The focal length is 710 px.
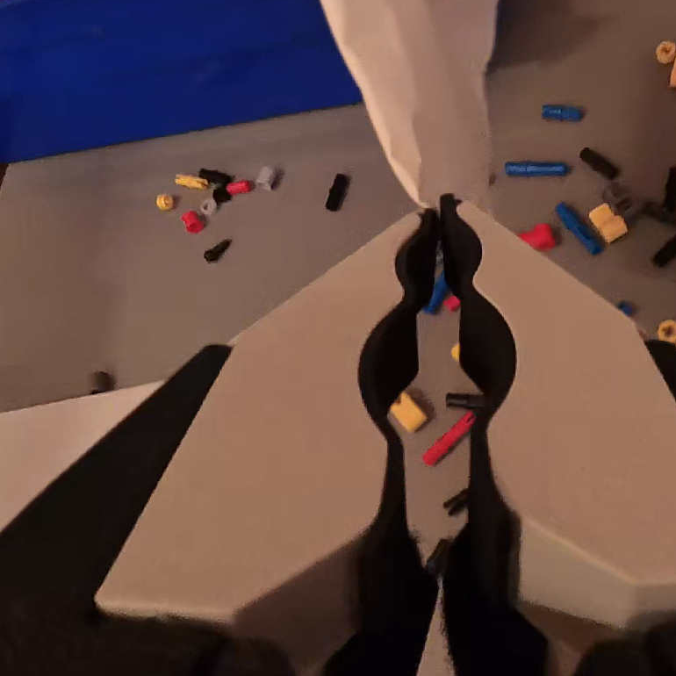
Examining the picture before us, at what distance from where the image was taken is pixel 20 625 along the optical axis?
7.0 centimetres

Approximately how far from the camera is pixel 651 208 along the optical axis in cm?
23.5

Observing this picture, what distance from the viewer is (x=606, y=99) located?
26.3 centimetres

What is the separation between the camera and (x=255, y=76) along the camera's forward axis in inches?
11.98

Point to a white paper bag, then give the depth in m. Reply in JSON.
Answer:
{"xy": [409, 37], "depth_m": 0.142}

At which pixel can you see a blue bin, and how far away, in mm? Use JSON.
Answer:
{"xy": [118, 64], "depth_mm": 305}

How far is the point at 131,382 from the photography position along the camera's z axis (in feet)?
1.048

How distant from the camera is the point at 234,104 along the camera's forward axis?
0.328 m
